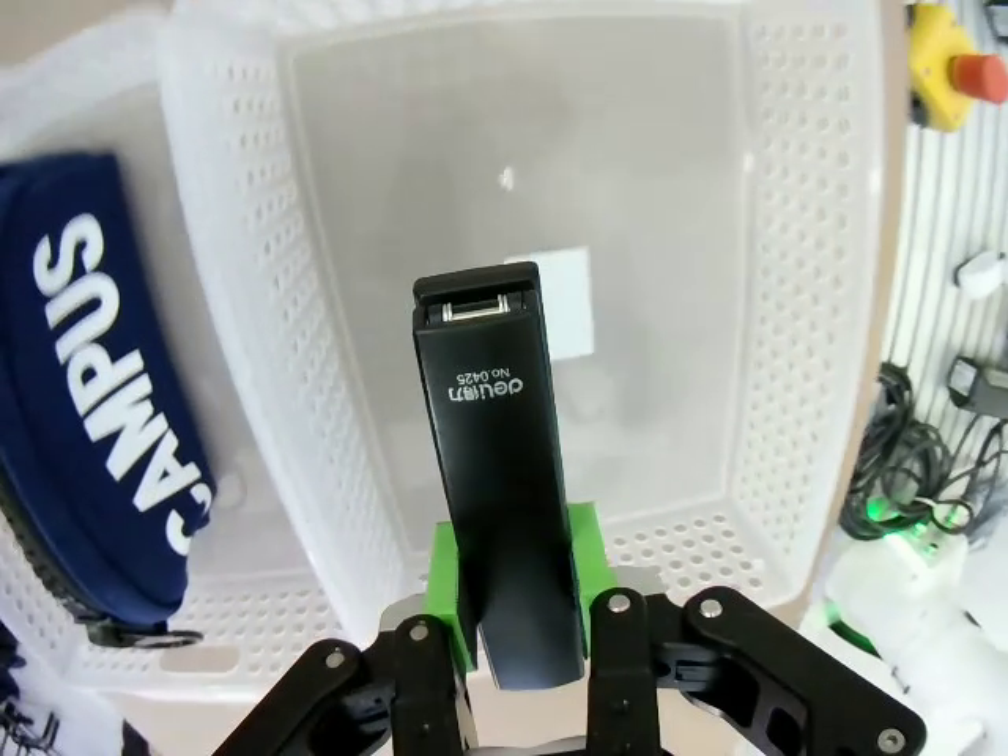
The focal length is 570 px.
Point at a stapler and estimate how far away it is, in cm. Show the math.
Pixel: (503, 471)
Edges: (443, 486), (562, 471)
Apparent size = √((562 − 443)² + (486 − 471)²) = 120 px
Physical size ≈ 2.7 cm
Distance from the camera = focal length × physical size ÷ apparent size = 570 × 2.7 ÷ 120 = 12.8 cm
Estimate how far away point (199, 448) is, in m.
0.235
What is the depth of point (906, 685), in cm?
44.0
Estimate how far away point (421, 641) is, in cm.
10.0
